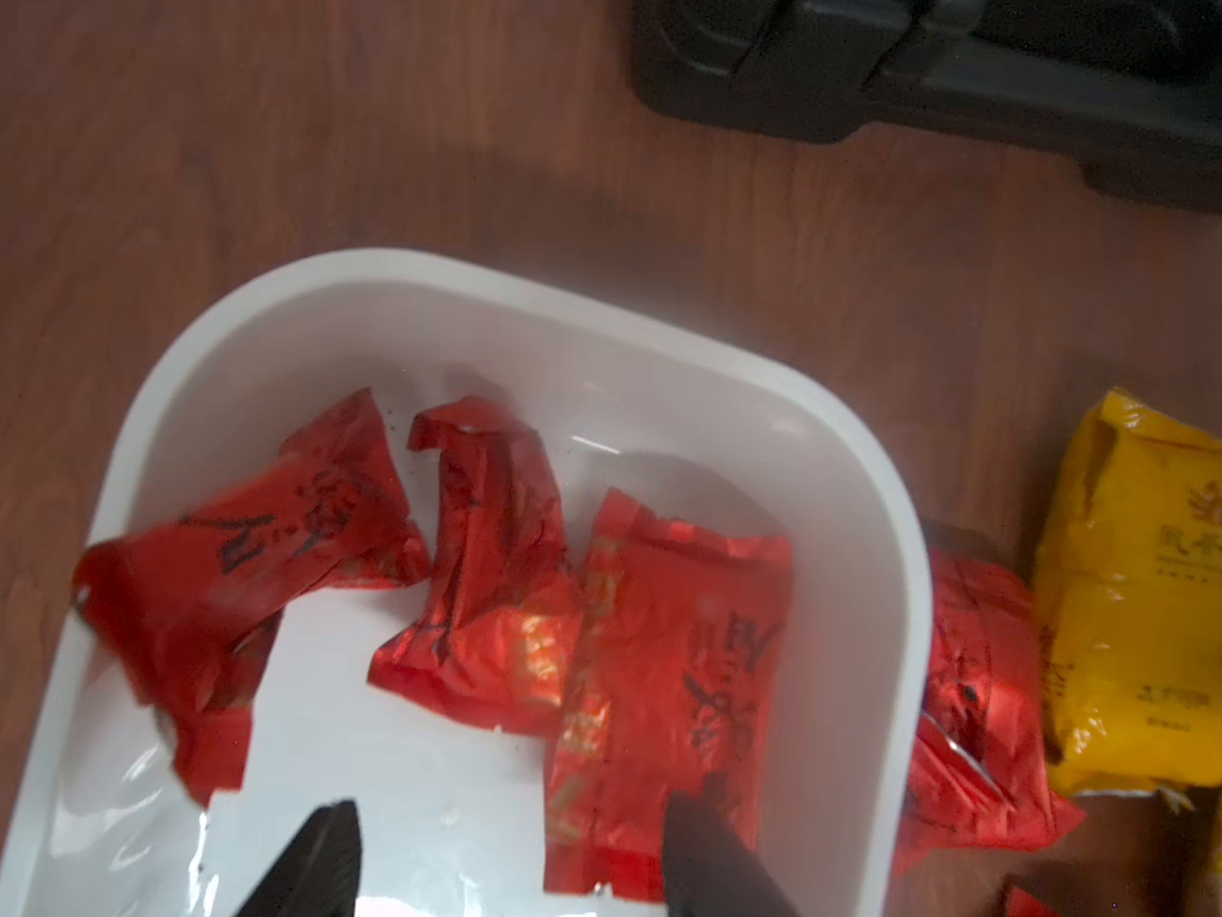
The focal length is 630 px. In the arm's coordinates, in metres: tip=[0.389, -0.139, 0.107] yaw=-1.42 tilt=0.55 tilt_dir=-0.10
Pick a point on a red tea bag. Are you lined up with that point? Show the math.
Red tea bag: pixel (477, 661)
Spot straight below the gripper: (481, 691)
Offset right in the image ≈ -0.001 m
Offset up in the image ≈ 0.007 m
Image right, in the arm's axes = (cos(yaw), sin(yaw)) = (cos(-1.42), sin(-1.42)) = (0.150, -0.989)
Image up, in the arm's axes = (-sin(yaw), cos(yaw)) = (0.989, 0.150)
Move = offset right · image right + offset up · image up = -0.001 · (0.150, -0.989) + 0.007 · (0.989, 0.150) = (0.007, 0.002) m
Goal = tip + move = (0.389, -0.139) + (0.007, 0.002) = (0.396, -0.137) m
Length of the move = √(0.007² + 0.002²) = 0.007 m
Lined up (within 0.02 m)? 0.007 < 0.02, so yes
